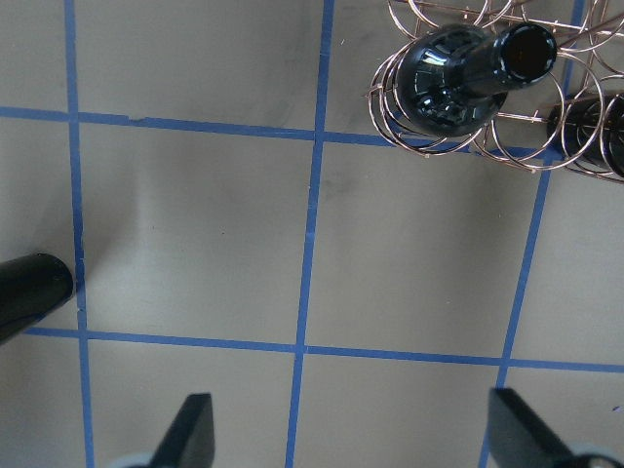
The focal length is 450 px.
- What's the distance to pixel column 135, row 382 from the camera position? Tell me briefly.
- The depth is 523 millimetres.
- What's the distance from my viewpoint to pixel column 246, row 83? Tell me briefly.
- Pixel column 246, row 83 sits about 441 millimetres away.
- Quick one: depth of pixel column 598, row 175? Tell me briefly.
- Roughly 416 millimetres from the viewpoint.
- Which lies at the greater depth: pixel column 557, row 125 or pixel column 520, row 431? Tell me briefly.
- Pixel column 557, row 125 lies farther out.
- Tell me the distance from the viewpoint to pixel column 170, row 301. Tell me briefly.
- Around 498 millimetres.
